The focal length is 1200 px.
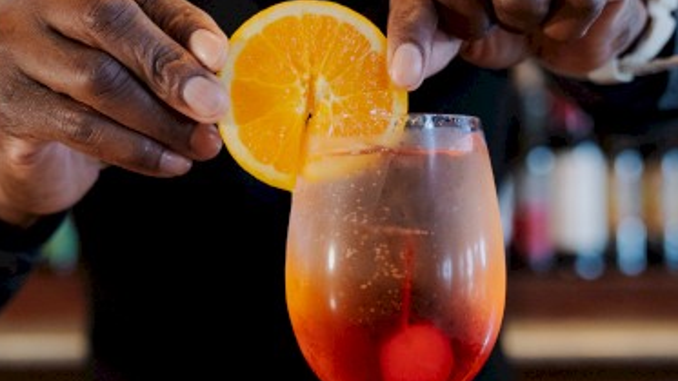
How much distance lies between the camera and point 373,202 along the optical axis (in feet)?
2.62

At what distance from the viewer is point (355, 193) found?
2.64 feet

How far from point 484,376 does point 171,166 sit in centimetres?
63

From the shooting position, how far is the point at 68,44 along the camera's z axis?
0.80 metres

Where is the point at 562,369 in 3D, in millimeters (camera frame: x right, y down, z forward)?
(385, 309, 2075)

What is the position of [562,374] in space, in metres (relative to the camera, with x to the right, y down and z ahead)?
(0.39, 0.32, 2.08)

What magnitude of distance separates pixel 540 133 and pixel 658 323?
1.57 ft

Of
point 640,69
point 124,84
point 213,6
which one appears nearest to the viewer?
point 124,84

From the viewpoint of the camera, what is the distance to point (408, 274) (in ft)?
2.58

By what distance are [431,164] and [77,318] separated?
1778 millimetres

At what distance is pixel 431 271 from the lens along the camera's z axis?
2.58 ft

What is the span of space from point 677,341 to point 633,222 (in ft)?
1.42

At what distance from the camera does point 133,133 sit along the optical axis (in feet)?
2.66

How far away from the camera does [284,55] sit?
33.6 inches

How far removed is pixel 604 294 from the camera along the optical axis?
8.24 feet

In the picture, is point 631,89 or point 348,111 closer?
point 348,111

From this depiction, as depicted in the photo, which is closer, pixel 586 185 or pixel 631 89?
pixel 631 89

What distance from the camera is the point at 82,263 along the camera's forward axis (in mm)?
1404

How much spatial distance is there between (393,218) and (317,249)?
0.06 metres

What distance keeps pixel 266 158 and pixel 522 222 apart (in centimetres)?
172

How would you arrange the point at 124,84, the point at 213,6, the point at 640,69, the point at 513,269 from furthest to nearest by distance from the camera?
1. the point at 513,269
2. the point at 213,6
3. the point at 640,69
4. the point at 124,84

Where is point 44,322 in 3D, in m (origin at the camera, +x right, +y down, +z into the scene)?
(-0.60, 0.27, 2.44)

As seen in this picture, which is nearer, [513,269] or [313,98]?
[313,98]
